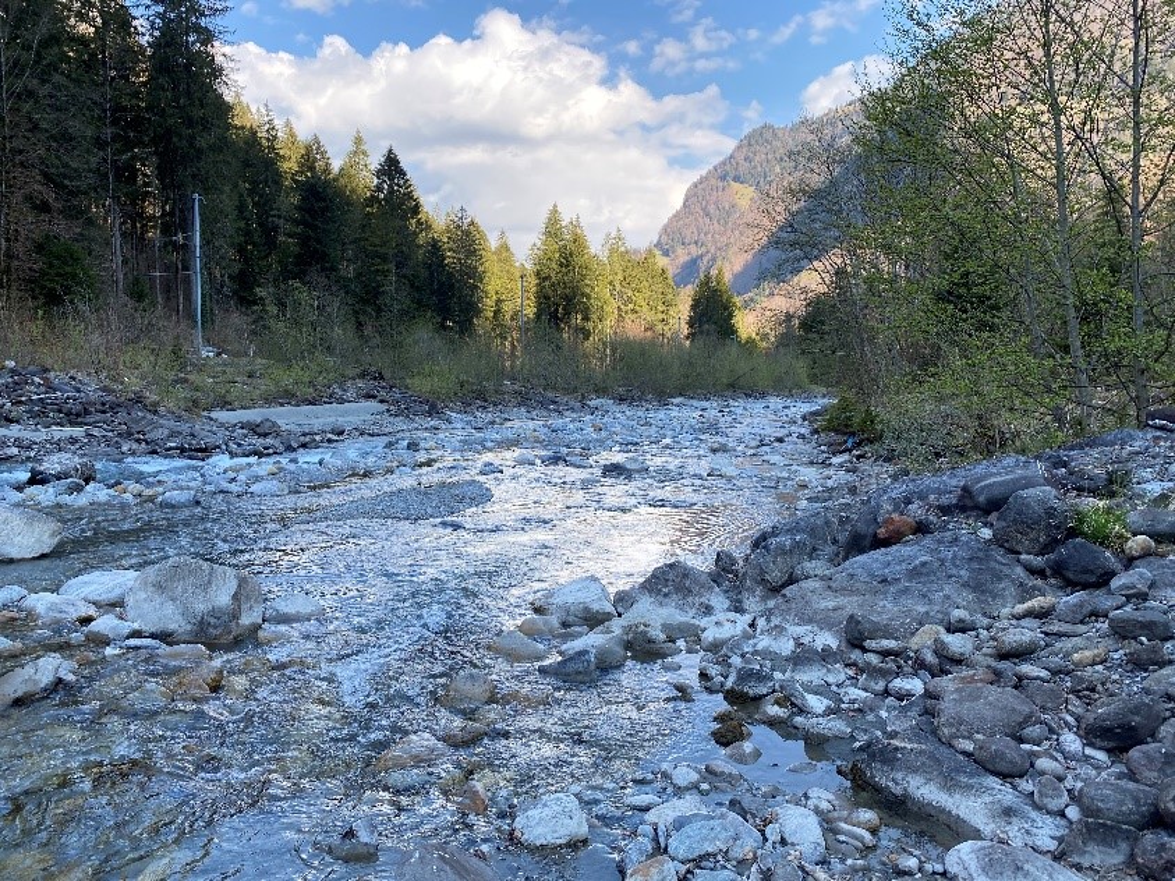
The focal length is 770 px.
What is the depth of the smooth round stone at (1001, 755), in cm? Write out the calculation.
Edges: (973, 757), (1030, 757)
Real span ≈ 21.2 cm
Span in the image = 1030 - 973 = 57 px
Distance from the camera = focal length · real span / span in the image = 770 · 21.2 / 57 = 286.4 cm
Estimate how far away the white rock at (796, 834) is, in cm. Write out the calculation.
Edges: (790, 804), (814, 864)
Real span ≈ 22.1 cm
Span in the image = √((814 - 790)² + (864 - 804)²) = 65 px
Distance from the camera = focal length · real span / span in the image = 770 · 22.1 / 65 = 261.8 cm
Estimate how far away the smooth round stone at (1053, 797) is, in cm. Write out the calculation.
Edges: (1051, 776), (1051, 814)
Real span ≈ 13.1 cm
Span in the image = 814 - 776 = 38 px
Distance from the camera = focal length · real span / span in the image = 770 · 13.1 / 38 = 265.4 cm
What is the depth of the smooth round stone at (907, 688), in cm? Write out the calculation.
Edges: (886, 690), (923, 685)
Real span ≈ 17.9 cm
Span in the image = √((923 - 886)² + (690 - 685)²) = 37 px
Distance from the camera = focal length · real span / span in the image = 770 · 17.9 / 37 = 372.5 cm
